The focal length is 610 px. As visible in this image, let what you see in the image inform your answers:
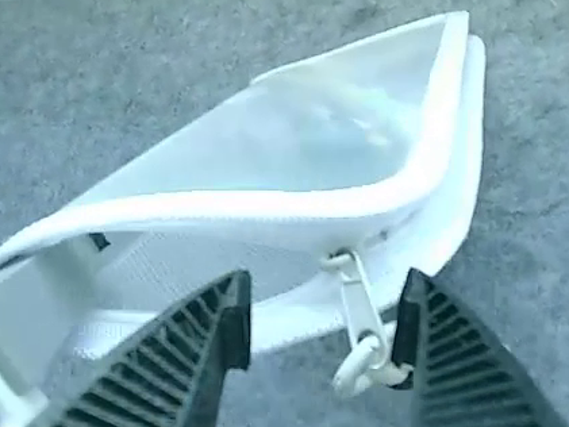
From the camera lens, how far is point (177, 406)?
0.10m

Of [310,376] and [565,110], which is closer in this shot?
[565,110]

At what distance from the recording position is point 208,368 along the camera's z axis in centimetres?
10.8

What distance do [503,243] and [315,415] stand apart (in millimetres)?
111

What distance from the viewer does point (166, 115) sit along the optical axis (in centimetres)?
36.7

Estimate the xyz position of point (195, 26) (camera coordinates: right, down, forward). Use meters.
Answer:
(-0.055, -0.115, 0.369)

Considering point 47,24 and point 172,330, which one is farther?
point 47,24

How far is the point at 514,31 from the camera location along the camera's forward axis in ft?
0.86

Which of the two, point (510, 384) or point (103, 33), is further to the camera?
point (103, 33)

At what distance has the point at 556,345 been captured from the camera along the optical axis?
0.23 meters

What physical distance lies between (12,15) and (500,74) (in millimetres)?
386

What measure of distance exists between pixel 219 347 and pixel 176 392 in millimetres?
19

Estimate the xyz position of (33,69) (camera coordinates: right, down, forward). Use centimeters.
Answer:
(-18.5, -10.6, 44.6)

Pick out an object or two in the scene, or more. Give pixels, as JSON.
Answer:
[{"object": "pouch", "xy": [307, 141]}]

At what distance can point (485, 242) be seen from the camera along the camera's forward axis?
25.1 centimetres

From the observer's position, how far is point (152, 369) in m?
0.10

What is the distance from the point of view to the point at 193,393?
9.8cm

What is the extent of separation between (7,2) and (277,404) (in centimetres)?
39.0
